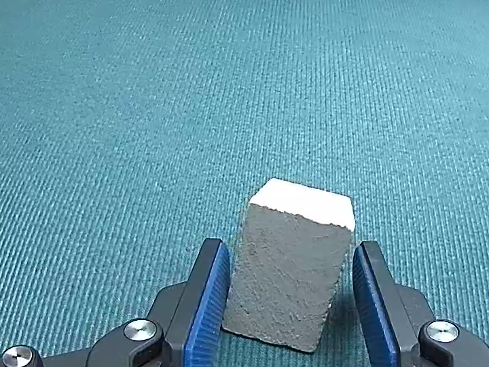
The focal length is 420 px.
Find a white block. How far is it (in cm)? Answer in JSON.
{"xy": [296, 228], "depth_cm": 10.7}
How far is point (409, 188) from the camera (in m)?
0.16
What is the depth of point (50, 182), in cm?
14.4
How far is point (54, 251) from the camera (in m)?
0.13
